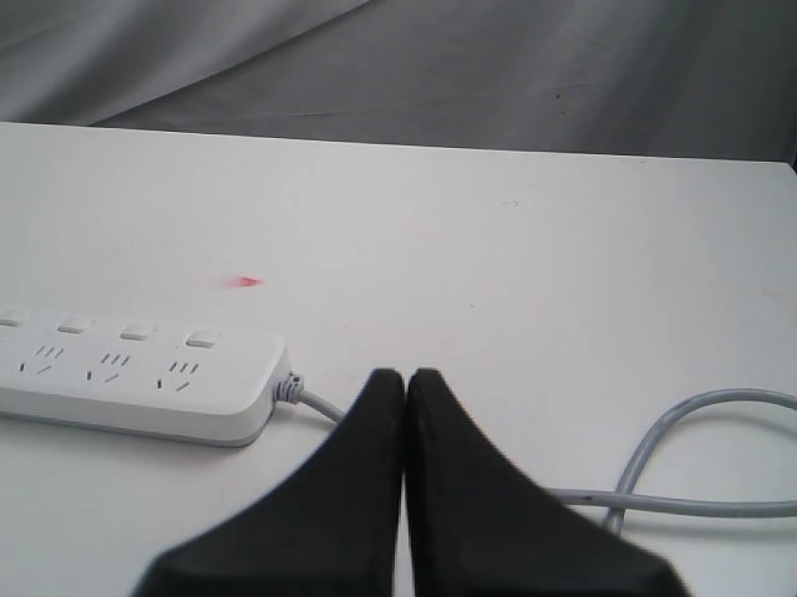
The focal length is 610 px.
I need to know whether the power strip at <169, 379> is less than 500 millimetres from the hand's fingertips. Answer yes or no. yes
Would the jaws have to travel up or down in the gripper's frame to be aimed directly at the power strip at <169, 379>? down
